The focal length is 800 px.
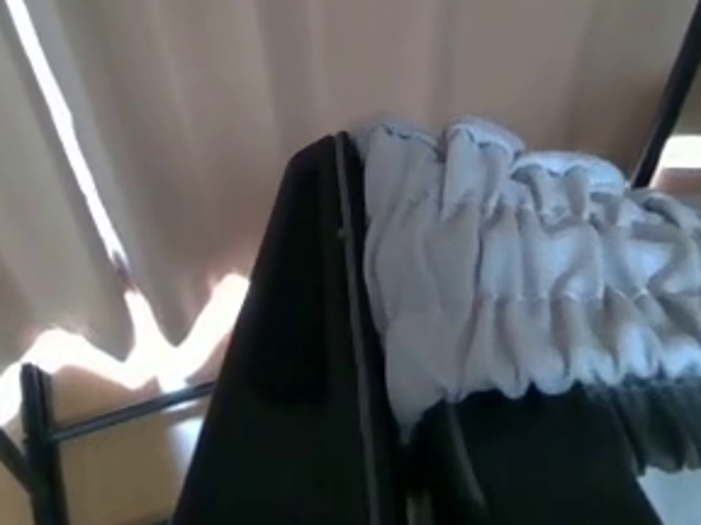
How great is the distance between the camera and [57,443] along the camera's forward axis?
103.4 centimetres

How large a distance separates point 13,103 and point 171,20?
0.564 feet

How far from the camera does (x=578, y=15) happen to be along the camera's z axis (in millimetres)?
905

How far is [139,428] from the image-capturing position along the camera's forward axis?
3.465 ft

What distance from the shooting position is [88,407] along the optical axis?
3.500 feet

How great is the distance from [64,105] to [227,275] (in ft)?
1.26

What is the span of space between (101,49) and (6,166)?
7.17 inches

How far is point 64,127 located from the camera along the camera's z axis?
0.77 meters

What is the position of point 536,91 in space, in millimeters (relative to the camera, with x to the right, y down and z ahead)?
(232, -216, 987)

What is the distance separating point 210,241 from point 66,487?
1.183 feet

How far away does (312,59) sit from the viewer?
0.84 m

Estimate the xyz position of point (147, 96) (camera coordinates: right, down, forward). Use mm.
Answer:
(-208, -172, 790)

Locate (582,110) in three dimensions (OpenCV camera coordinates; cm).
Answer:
(30.6, -20.3, 104.8)

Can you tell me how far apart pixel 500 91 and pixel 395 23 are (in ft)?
0.69

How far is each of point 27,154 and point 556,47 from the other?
609mm

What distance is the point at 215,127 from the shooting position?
85.3 centimetres

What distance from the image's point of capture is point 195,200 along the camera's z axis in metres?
0.94

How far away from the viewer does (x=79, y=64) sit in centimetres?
71.8
